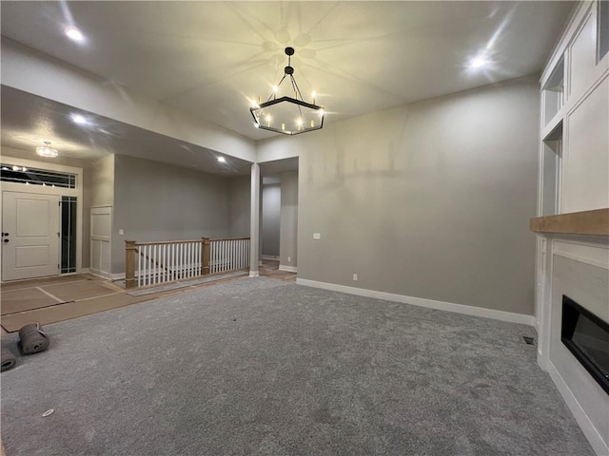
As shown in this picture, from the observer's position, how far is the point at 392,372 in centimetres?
213

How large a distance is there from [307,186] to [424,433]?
438cm

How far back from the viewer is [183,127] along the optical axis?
4500 millimetres

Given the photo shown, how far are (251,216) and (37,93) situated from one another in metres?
4.00

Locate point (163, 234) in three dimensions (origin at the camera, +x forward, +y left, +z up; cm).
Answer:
(672, 399, -17)

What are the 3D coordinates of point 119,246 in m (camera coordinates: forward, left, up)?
(5.82, 4.54, -0.45)

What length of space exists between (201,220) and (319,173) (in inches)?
180

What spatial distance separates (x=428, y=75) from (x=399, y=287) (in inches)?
128

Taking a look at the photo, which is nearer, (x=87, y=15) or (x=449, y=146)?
(x=87, y=15)

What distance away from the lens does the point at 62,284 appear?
518 cm

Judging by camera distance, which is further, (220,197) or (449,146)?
(220,197)

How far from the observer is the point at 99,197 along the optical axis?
620 cm

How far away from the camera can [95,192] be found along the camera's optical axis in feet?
20.9

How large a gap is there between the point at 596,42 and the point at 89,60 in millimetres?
5105

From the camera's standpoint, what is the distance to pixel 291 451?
4.52ft

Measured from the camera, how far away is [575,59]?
201cm

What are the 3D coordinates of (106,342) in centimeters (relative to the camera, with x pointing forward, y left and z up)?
(264, 221, -127)

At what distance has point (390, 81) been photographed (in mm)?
3418

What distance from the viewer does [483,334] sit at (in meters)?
2.89

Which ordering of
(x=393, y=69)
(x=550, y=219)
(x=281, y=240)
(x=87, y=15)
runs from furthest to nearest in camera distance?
1. (x=281, y=240)
2. (x=393, y=69)
3. (x=87, y=15)
4. (x=550, y=219)

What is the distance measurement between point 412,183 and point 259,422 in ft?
12.6

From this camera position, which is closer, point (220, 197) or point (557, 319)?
point (557, 319)

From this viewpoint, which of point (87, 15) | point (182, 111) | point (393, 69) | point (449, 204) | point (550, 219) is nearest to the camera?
point (550, 219)
